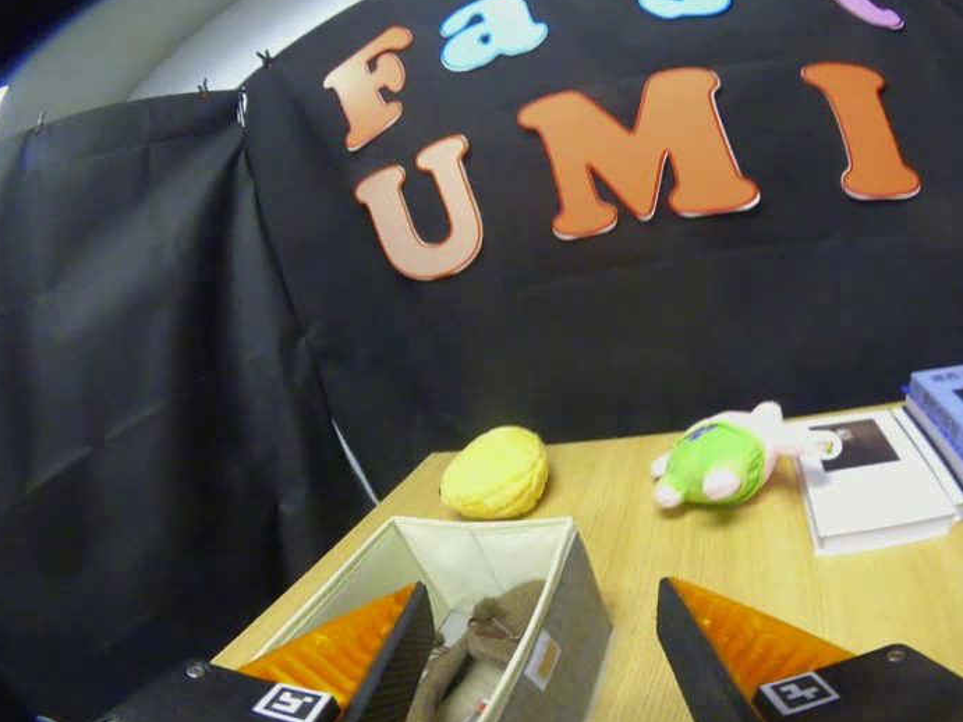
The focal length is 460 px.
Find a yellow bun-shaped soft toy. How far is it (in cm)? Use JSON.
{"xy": [494, 481], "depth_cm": 61.3}
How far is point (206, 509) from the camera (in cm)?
77.3
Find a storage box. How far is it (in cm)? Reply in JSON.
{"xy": [468, 558], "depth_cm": 38.6}
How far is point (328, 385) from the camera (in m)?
1.067
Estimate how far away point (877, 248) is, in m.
0.577
